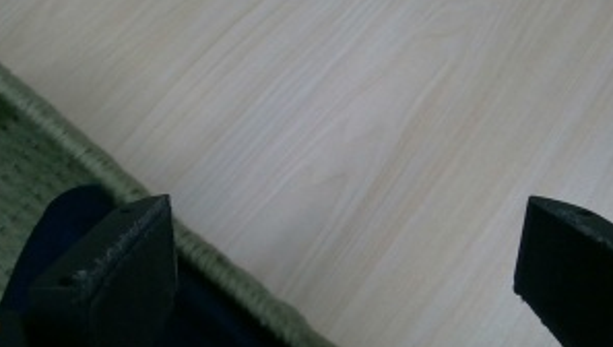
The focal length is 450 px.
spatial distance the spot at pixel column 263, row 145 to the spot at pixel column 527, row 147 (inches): 6.8
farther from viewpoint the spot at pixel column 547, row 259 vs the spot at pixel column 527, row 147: spot at pixel column 527, row 147
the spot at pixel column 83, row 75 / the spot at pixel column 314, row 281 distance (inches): 8.5
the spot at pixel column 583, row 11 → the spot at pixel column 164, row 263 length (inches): 14.2
